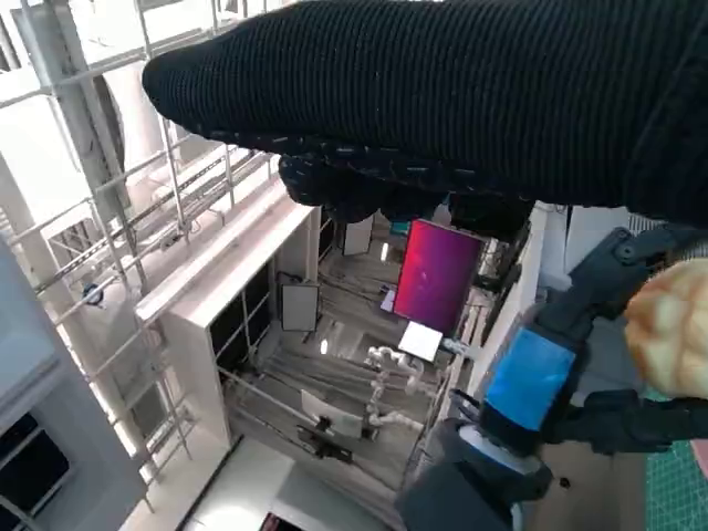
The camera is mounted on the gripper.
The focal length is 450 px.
Give me the range from the camera to the glove @ (443, 100). Answer in inches.
The photo places the glove @ (443, 100) at a depth of 2.6 in.
Give me the range from the camera to the spot at (428, 50). Answer in inches.
The photo places the spot at (428, 50) at a depth of 2.6 in.
Give me the range from the camera to the spot at (272, 123). Answer in inches.
The photo places the spot at (272, 123) at a depth of 3.0 in.
Give me the range from the camera to the spot at (705, 325). Answer in inches.
The photo places the spot at (705, 325) at a depth of 7.2 in.
